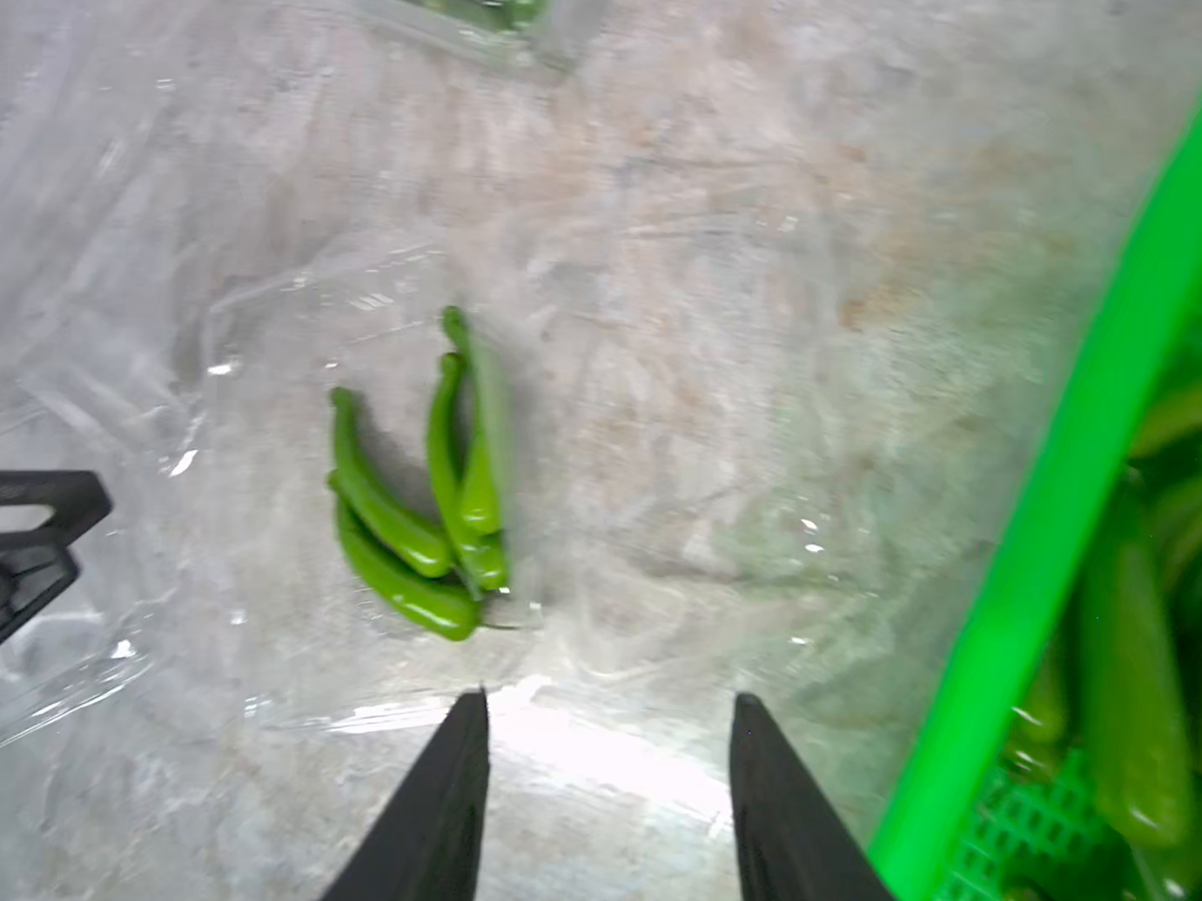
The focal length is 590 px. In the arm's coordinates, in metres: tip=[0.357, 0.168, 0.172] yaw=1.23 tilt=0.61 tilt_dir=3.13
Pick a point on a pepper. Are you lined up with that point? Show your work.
Pepper: pixel (414, 537)
Where the gripper would land, going straight down: (710, 561)
Error right in the image ≈ -0.128 m
Error up in the image ≈ 0.008 m
Image right, in the arm's axes = (cos(yaw), sin(yaw)) = (cos(1.23), sin(1.23)) = (0.334, 0.942)
Image up, in the arm's axes = (-sin(yaw), cos(yaw)) = (-0.942, 0.334)
Move = error right × image right + error up × image up = -0.128 × (0.334, 0.942) + 0.008 × (-0.942, 0.334) = (-0.050, -0.118) m
New position = tip + move = (0.357, 0.168) + (-0.050, -0.118) = (0.307, 0.050) m
Length of the move = √((-0.050)² + (-0.118)²) = 0.128 m
Lined up (within 0.02 m)? 0.128 ≥ 0.02, so no
